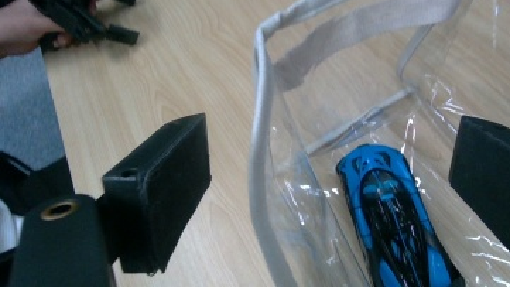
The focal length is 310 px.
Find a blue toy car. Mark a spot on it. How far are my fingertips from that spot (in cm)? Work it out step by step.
Where the fingertips would meet: at (323, 135), depth ≈ 11.2 cm
Blue toy car: at (408, 262), depth ≈ 24.6 cm
Forward = object depth − fingertip depth = 24.6 − 11.2 = 13.4 cm
Right of the fingertips ≈ 8.0 cm
Down from the fingertips ≈ 11.0 cm
Straight-line distance = √(forward² + right² + down²) = √(13.4² + 8.0² + 11.0²) = 19.1 cm
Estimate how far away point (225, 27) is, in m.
0.455
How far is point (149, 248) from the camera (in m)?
0.065
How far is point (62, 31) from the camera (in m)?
0.434
